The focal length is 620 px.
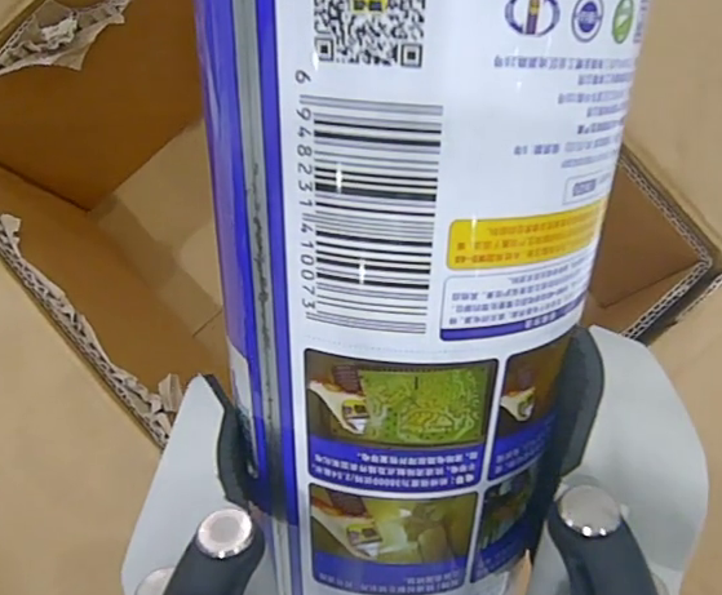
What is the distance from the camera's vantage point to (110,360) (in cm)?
30.6

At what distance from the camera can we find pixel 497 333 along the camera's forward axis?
0.087 metres

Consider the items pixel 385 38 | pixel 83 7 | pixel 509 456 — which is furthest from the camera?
pixel 83 7

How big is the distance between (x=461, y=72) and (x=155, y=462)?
0.254 m

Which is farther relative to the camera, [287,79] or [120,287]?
[120,287]

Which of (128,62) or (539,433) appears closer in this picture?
(539,433)

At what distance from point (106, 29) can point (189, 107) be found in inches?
4.06

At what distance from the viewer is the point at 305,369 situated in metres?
0.091

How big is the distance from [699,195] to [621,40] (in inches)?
8.28

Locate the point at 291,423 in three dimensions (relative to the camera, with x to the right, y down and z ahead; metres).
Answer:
(-0.010, 0.020, 0.096)

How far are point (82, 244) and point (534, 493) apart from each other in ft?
1.186

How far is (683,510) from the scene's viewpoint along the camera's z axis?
0.085 meters

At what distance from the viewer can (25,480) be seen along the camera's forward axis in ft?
0.911

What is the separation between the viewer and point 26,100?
361 mm

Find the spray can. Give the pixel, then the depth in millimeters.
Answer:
(422, 152), 75 millimeters

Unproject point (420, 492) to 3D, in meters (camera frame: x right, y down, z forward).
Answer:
(0.009, 0.031, 0.096)

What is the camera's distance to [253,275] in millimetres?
90

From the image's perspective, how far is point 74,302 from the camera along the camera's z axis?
1.050 feet
